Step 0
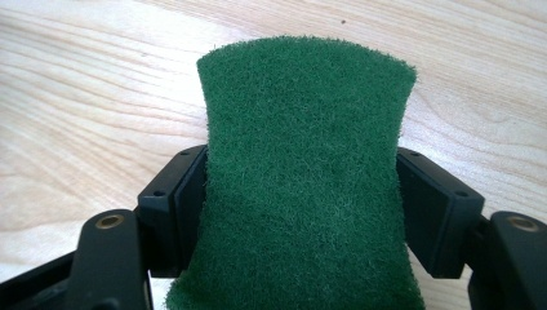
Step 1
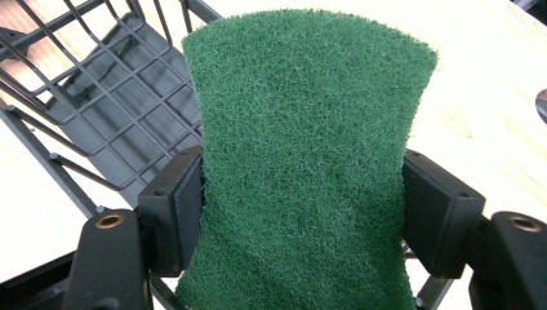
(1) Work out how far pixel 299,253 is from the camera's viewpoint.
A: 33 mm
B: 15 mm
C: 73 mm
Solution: C
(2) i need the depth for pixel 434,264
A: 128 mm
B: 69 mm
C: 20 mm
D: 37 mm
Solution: B
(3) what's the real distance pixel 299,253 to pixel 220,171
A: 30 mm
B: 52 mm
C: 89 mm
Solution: A
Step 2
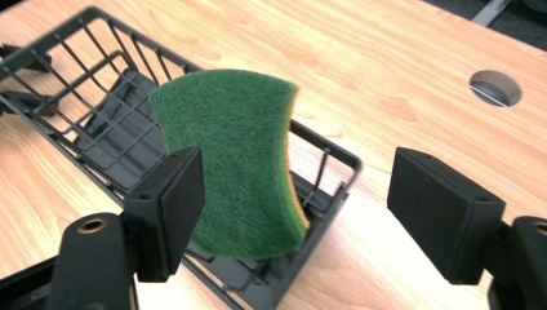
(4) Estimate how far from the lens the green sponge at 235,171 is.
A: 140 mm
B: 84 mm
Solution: A
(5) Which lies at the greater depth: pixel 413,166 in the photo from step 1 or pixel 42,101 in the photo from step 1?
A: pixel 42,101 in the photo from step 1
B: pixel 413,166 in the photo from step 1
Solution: A
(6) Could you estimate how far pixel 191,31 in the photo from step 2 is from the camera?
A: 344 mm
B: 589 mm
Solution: A
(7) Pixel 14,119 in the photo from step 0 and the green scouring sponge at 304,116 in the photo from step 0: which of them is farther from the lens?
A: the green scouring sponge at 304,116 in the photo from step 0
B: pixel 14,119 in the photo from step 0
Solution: B
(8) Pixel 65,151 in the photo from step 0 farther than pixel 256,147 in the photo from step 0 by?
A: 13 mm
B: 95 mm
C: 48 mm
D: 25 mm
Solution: C
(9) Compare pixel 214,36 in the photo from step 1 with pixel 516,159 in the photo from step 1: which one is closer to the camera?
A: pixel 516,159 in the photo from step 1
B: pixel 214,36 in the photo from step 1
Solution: B
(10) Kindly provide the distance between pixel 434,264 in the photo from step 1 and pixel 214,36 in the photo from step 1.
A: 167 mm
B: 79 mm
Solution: B
